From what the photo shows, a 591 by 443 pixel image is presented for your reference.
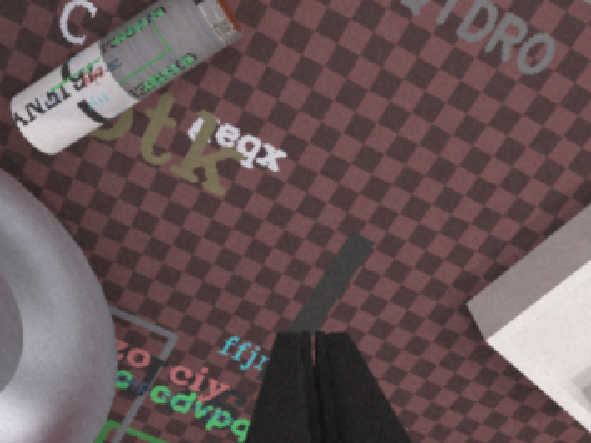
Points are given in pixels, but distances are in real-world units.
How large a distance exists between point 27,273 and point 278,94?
0.351 feet

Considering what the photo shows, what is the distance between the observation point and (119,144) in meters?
0.202

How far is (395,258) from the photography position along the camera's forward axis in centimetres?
22.6

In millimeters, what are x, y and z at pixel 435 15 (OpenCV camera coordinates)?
(43, -63, 188)

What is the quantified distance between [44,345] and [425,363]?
145mm

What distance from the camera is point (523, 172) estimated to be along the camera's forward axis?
0.697 feet

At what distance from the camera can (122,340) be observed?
23.7 cm

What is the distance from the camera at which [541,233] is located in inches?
8.80

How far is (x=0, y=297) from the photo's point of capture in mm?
222

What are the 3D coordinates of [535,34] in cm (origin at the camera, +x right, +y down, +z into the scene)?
(7.4, -5.8, 19.2)

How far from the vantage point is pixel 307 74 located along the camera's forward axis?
7.66 inches

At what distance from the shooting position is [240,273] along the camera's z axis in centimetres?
22.6

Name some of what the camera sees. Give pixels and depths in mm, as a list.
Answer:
- battery (127, 65): 170 mm
